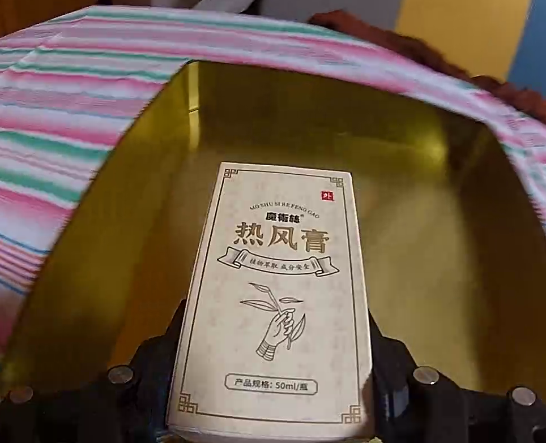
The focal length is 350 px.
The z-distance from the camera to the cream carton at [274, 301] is 9.4 centimeters.
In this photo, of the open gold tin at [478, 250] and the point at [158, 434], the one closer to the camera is the point at [158, 434].
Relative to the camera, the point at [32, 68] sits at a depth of 31.9 centimeters.
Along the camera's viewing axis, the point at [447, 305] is 19.4 centimeters out.
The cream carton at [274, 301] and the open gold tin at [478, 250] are 19.9 centimeters apart.
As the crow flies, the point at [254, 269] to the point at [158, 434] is 5.3 centimeters.
